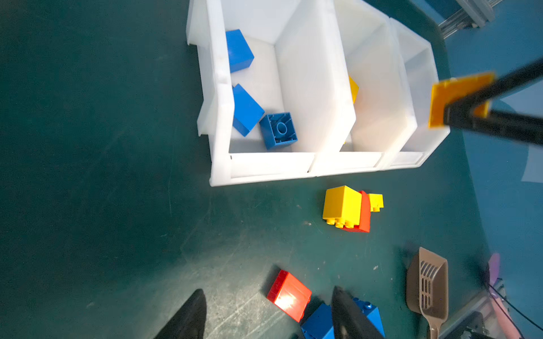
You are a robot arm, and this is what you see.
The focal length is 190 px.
Suppose the wrist-camera picture is spun 180 degrees. Of the red lego at <289, 294> or the blue lego at <240, 54>, which ends up closer to the image's bottom?
=> the blue lego
If the photo is revealed on screen with an upward wipe, which of the red lego at <289, 294> or the blue lego at <240, 54> shows up first?
=> the red lego
